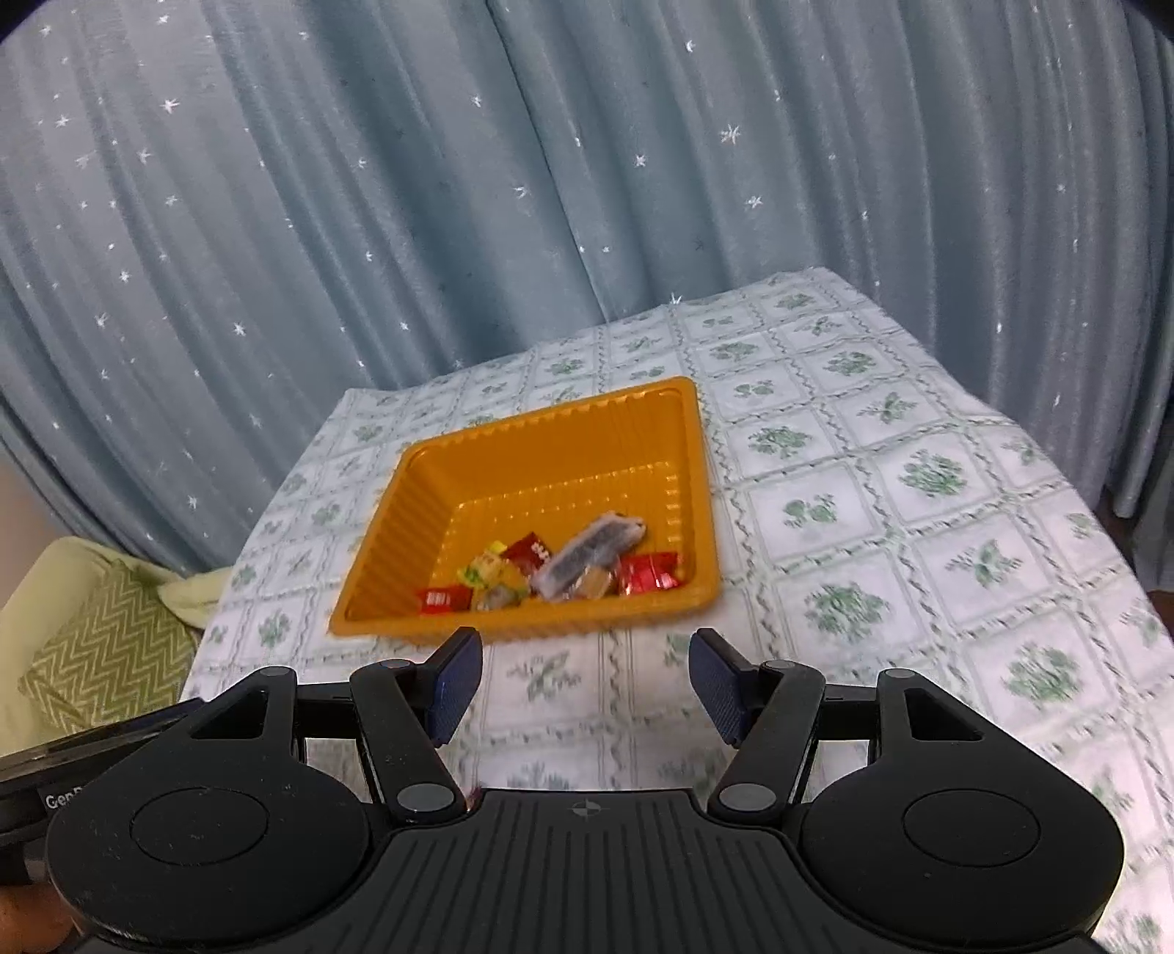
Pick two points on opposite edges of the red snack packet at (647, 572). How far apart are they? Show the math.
Physical size: about 3.8 cm
Edges: (618, 576), (674, 570)
Size in the image = sqrt((674 - 618)^2 + (576 - 570)^2) = 56 px
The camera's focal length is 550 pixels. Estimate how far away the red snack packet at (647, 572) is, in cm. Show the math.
Distance = focal length * physical size / size in the image = 550 * 3.8 / 56 = 37.3 cm
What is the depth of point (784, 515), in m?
0.382
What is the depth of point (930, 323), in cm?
79.5
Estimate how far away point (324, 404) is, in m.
0.874
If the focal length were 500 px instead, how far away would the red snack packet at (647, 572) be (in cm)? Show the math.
Distance = focal length * physical size / size in the image = 500 * 3.8 / 56 = 33.9 cm
